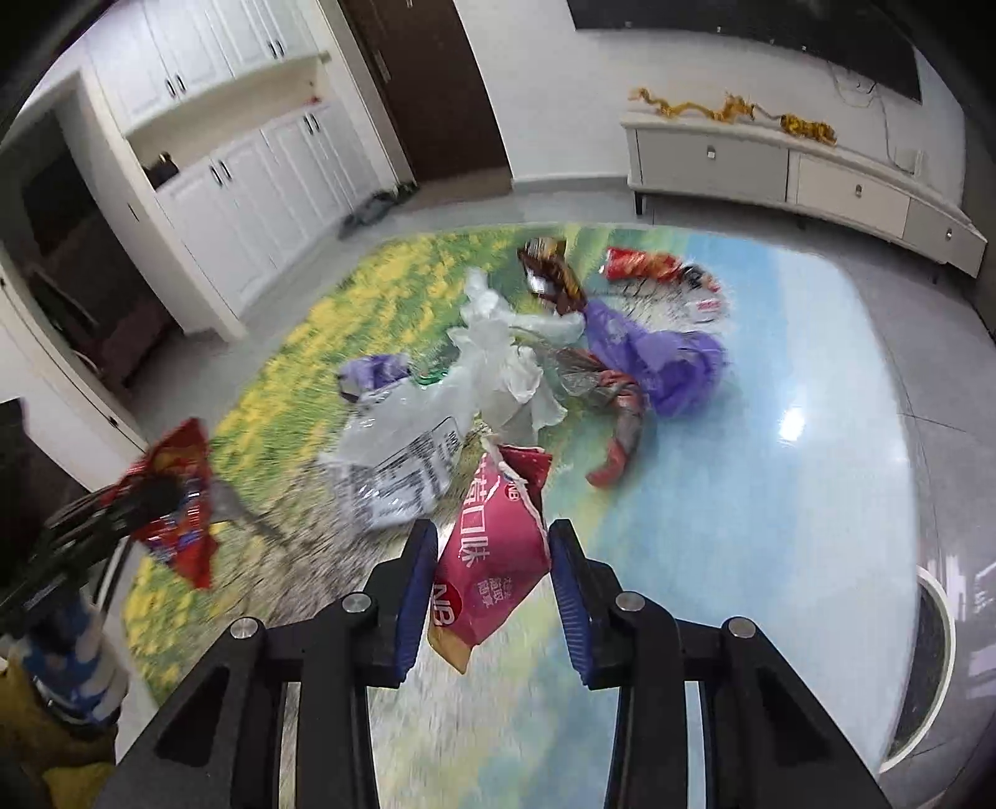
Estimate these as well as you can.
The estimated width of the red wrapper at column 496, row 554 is 1 inch.
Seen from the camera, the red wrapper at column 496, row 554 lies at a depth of 4 inches.
